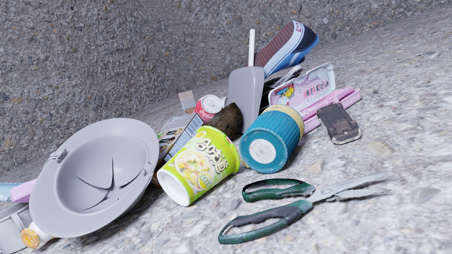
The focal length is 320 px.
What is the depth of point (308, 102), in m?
0.636
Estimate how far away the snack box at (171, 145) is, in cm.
71.0
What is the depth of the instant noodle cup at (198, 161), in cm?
52.2
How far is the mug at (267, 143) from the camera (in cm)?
54.1
